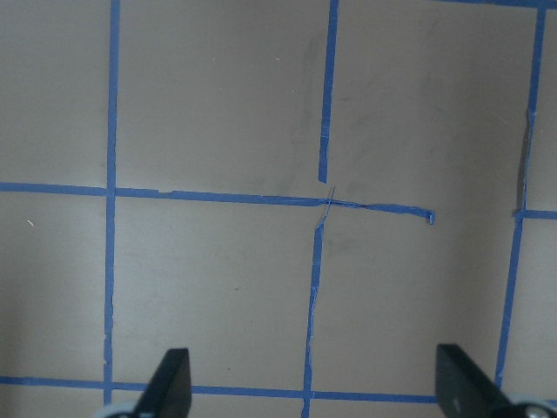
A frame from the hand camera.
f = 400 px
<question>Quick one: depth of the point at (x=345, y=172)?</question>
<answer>around 47.3cm</answer>
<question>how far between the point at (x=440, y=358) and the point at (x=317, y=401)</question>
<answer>around 40.8cm</answer>
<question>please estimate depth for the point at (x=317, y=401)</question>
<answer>around 50.3cm</answer>
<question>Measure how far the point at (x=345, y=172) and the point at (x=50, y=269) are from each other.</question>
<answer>around 36.8cm</answer>
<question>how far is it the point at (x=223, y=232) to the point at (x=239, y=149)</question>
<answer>around 9.9cm</answer>
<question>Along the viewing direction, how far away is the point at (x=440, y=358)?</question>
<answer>around 14.0cm</answer>
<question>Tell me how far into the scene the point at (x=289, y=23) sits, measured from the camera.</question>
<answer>around 45.4cm</answer>
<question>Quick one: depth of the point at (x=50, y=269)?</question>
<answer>around 48.0cm</answer>
